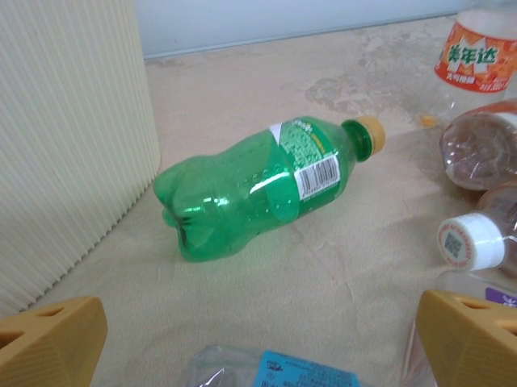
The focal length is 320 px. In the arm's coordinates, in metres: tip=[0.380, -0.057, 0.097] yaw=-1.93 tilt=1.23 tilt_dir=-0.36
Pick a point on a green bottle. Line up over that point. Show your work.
Green bottle: at (258, 189)
Spot straight below the gripper: (257, 378)
Error right in the image: about 0.000 m
Error up in the image: about 0.081 m
Image right, in the arm's axes = (cos(yaw), sin(yaw)) = (cos(-1.93), sin(-1.93)) = (-0.352, -0.936)
Image up, in the arm's axes = (-sin(yaw), cos(yaw)) = (0.936, -0.352)
Move = error right * image right + error up * image up = 0.000 * (-0.352, -0.936) + 0.081 * (0.936, -0.352) = (0.076, -0.029) m
Goal = tip + move = (0.380, -0.057) + (0.076, -0.029) = (0.456, -0.086) m
Length of the move = sqrt(0.076^2 + (-0.029)^2) = 0.081 m
Lined up already (within 0.02 m)? 0.081 >= 0.02, so no
